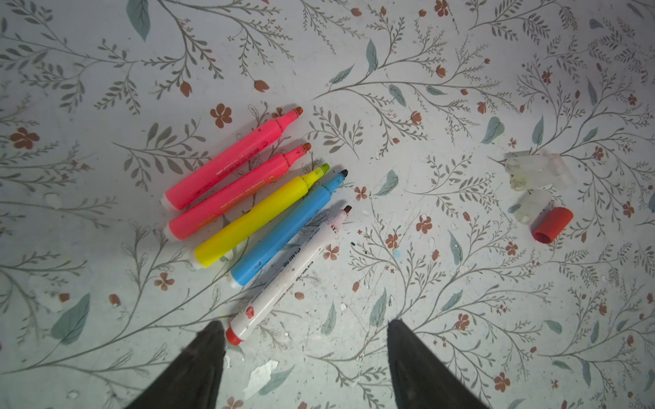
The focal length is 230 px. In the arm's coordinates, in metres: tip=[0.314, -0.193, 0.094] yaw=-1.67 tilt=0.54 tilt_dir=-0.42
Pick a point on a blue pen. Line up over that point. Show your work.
Blue pen: at (253, 261)
Where the gripper would land: (285, 278)
Offset right in the image: about -0.025 m
Offset up in the image: about 0.015 m
Image right, in the arm's axes = (cos(yaw), sin(yaw)) = (cos(-1.67), sin(-1.67)) = (-0.099, -0.995)
Image up, in the arm's axes = (-sin(yaw), cos(yaw)) = (0.995, -0.099)
Move = offset right * image right + offset up * image up = -0.025 * (-0.099, -0.995) + 0.015 * (0.995, -0.099) = (0.017, 0.023) m
New position = tip + move = (0.314, -0.193) + (0.017, 0.023) = (0.331, -0.170) m
Distance to move = sqrt(0.017^2 + 0.023^2) = 0.029 m
Lined up to begin with (within 0.02 m)? 0.029 >= 0.02, so no
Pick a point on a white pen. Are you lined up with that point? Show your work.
White pen: at (299, 263)
Where the gripper would land: (285, 278)
Offset right in the image: about 0.010 m
Offset up in the image: about 0.011 m
Image right, in the arm's axes = (cos(yaw), sin(yaw)) = (cos(-1.67), sin(-1.67)) = (-0.099, -0.995)
Image up, in the arm's axes = (-sin(yaw), cos(yaw)) = (0.995, -0.099)
Move = offset right * image right + offset up * image up = 0.010 * (-0.099, -0.995) + 0.011 * (0.995, -0.099) = (0.010, -0.011) m
New position = tip + move = (0.314, -0.193) + (0.010, -0.011) = (0.324, -0.204) m
Distance to move = sqrt(0.010^2 + (-0.011)^2) = 0.015 m
Lined up (within 0.02 m)? 0.015 < 0.02, so yes
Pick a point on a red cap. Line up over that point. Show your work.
Red cap: at (558, 219)
Where the gripper would land: (285, 278)
Offset right in the image: about 0.276 m
Offset up in the image: about 0.040 m
Image right, in the arm's axes = (cos(yaw), sin(yaw)) = (cos(-1.67), sin(-1.67)) = (-0.099, -0.995)
Image up, in the arm's axes = (-sin(yaw), cos(yaw)) = (0.995, -0.099)
Move = offset right * image right + offset up * image up = 0.276 * (-0.099, -0.995) + 0.040 * (0.995, -0.099) = (0.012, -0.279) m
New position = tip + move = (0.314, -0.193) + (0.012, -0.279) = (0.326, -0.472) m
Distance to move = sqrt(0.012^2 + (-0.279)^2) = 0.279 m
Lined up to begin with (within 0.02 m)? 0.279 >= 0.02, so no
